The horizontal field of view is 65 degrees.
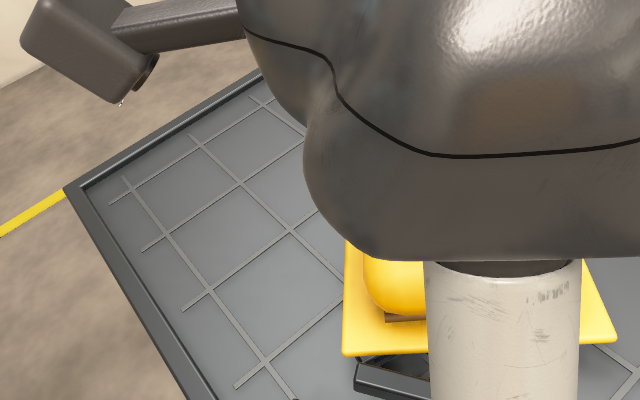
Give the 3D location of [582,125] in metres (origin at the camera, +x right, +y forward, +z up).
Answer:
(0.031, 0.059, 0.009)

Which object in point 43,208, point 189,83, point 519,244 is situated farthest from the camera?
point 189,83

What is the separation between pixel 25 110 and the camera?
9.062ft

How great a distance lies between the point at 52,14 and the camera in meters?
0.105

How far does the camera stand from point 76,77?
11.8 centimetres

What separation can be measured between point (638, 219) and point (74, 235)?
86.72 inches

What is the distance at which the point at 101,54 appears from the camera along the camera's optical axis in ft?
0.367

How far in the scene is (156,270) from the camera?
2.425ft

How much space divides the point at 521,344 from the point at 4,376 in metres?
1.955

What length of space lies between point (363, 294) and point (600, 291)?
10.73 inches

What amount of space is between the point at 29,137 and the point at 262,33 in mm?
2897

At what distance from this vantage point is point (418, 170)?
2.73 inches

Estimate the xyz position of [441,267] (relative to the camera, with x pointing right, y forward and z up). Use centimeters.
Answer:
(2.4, 9.8, -1.3)

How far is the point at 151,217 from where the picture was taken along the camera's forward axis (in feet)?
2.663

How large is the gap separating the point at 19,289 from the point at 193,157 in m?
1.396

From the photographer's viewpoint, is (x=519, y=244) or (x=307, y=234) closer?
(x=519, y=244)

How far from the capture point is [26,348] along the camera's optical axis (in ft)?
5.553

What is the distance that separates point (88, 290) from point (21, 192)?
0.789 metres

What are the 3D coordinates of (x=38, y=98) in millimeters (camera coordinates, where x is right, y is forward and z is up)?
(-1585, 2821, 572)

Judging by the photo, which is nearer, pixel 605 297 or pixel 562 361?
pixel 562 361

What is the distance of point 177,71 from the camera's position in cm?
269.8

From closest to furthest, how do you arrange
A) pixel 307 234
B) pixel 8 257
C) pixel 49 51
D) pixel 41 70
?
pixel 49 51
pixel 307 234
pixel 8 257
pixel 41 70
